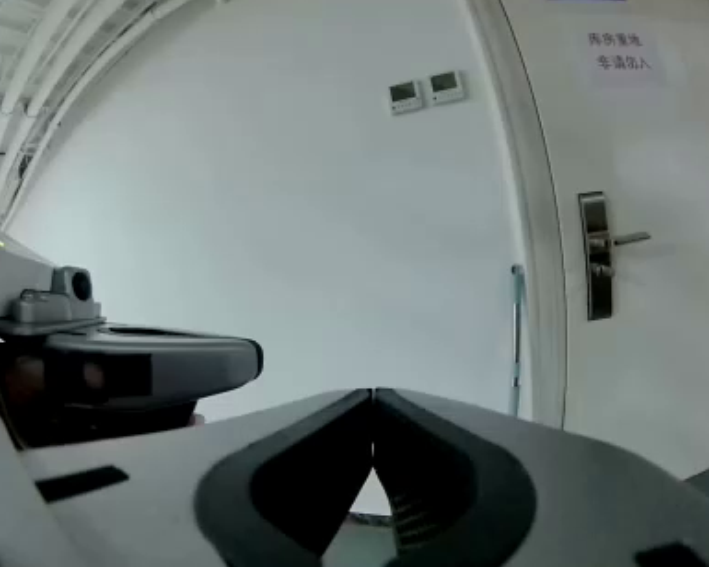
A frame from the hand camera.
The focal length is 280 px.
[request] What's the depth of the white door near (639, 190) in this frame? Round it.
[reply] Roughly 19in from the viewpoint.
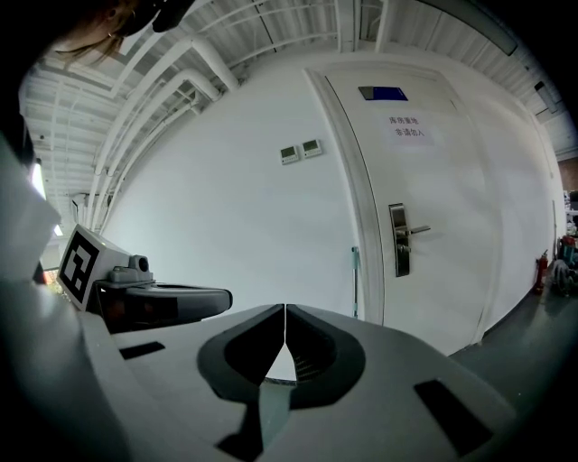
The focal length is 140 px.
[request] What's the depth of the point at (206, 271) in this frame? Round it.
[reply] Roughly 32in from the viewpoint.
